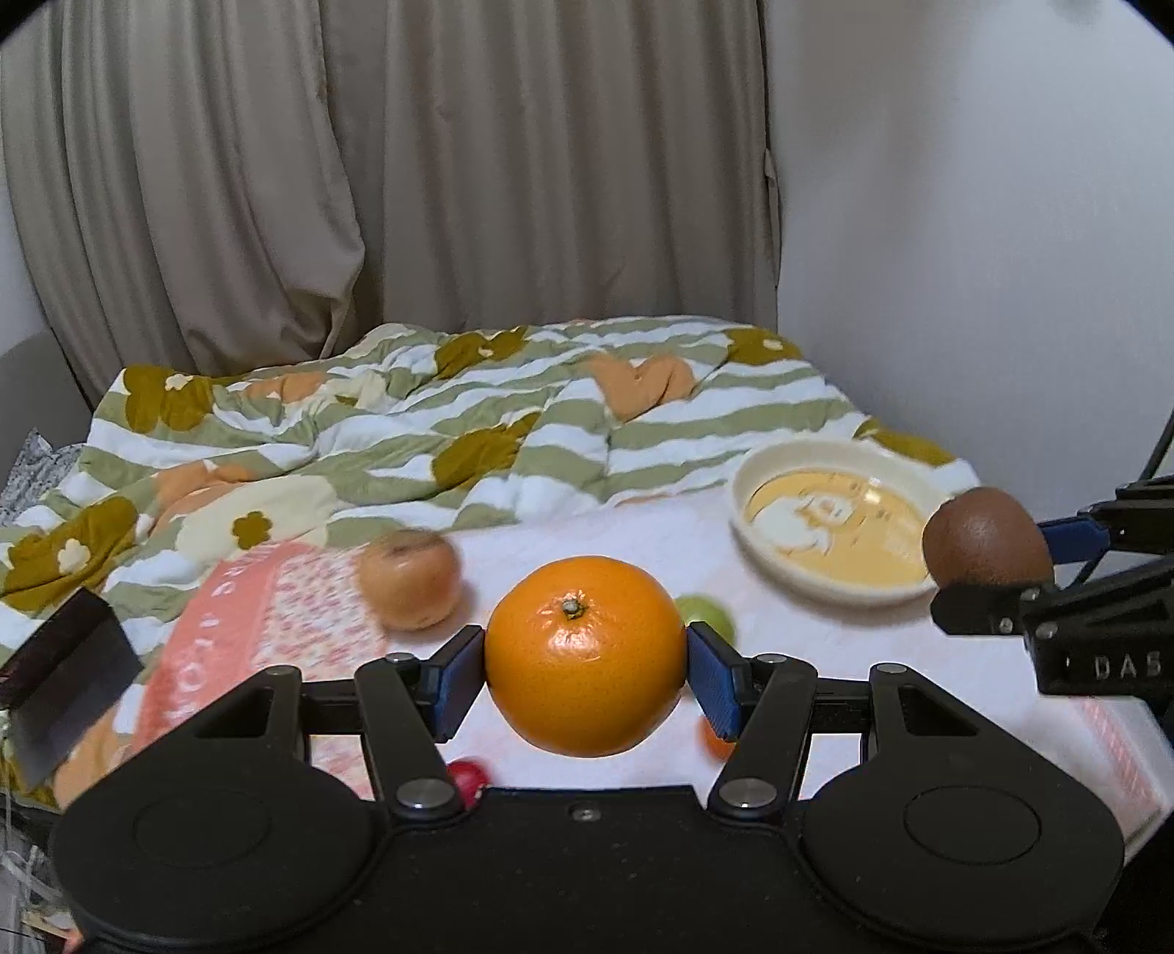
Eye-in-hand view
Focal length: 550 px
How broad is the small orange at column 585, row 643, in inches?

2.0 inches, roughly.

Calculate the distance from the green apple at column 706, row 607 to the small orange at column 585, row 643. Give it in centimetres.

About 18.7 centimetres, straight-line.

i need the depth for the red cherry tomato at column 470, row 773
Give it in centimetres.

Close to 24.9 centimetres.

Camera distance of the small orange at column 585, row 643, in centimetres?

Estimated at 12.6 centimetres.

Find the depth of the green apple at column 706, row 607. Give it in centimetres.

The camera is 29.8 centimetres from the green apple at column 706, row 607.

